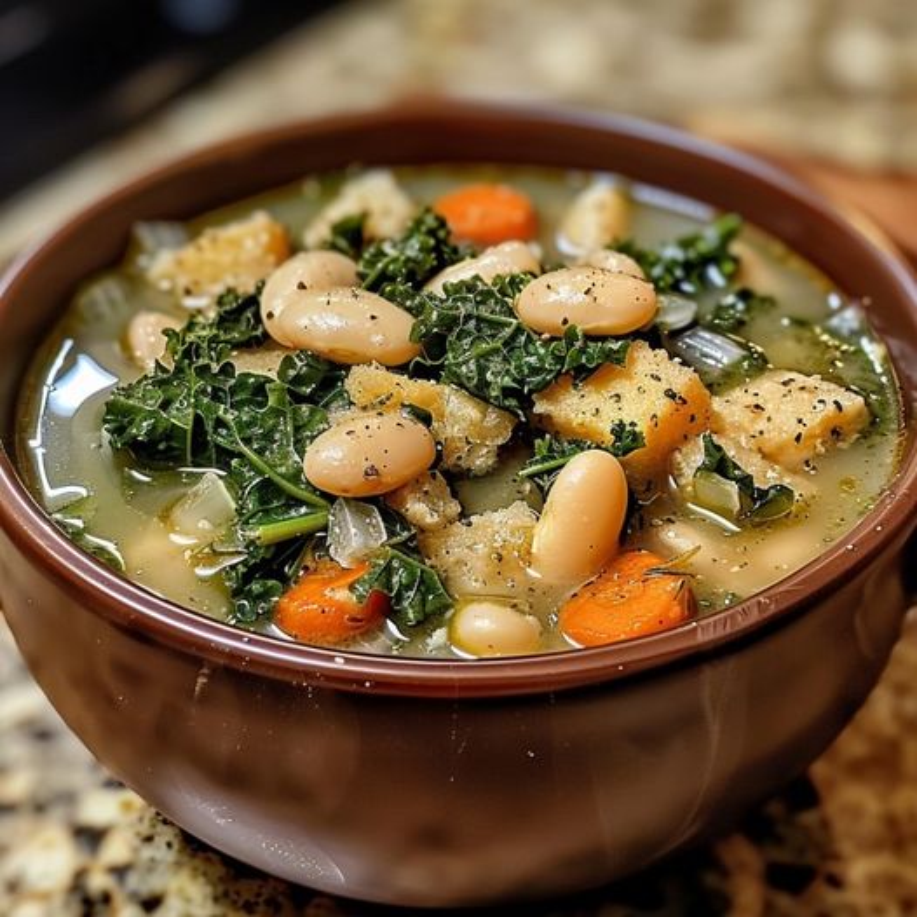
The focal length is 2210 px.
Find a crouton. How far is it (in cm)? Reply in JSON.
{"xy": [631, 401], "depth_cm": 30.6}
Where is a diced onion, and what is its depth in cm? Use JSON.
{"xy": [710, 353], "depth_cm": 33.3}
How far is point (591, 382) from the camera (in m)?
0.31
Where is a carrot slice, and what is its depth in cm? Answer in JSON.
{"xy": [626, 602], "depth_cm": 28.9}
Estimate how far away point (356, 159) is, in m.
0.39
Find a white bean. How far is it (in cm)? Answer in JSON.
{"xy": [347, 326], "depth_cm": 31.1}
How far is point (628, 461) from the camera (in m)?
0.31
